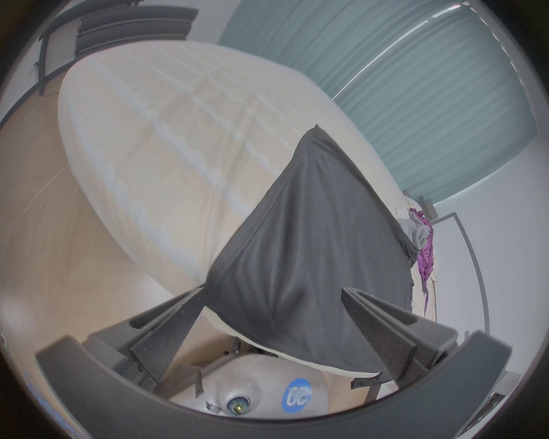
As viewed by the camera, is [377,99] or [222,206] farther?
[377,99]

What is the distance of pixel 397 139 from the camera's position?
1131 mm

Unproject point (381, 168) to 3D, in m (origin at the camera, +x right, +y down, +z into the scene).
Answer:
(0.688, -0.329, 0.804)

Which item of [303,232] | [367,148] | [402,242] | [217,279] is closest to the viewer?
[217,279]

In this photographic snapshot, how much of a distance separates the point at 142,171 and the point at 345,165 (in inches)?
15.23

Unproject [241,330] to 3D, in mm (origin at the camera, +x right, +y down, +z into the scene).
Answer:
(-29, 96, 108)

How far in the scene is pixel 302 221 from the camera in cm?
17.9

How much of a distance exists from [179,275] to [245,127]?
210mm

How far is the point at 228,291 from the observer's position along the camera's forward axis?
0.11 m

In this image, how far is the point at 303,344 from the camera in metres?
0.12

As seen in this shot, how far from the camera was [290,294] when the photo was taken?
0.14m

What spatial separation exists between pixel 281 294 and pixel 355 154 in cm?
56.0

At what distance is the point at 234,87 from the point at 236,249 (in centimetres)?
31.2

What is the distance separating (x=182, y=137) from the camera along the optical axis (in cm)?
13.5

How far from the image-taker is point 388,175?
0.91 m

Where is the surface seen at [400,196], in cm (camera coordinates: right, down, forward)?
(97.6, -18.0, 92.9)

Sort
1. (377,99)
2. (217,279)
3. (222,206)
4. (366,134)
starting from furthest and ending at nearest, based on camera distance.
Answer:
1. (366,134)
2. (377,99)
3. (222,206)
4. (217,279)

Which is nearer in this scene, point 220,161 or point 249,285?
point 249,285

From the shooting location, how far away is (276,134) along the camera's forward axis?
0.24 m

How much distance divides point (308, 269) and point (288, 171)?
0.447ft

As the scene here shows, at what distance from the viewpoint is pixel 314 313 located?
14.0 cm

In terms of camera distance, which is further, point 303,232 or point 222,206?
point 303,232

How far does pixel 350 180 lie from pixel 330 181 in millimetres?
103
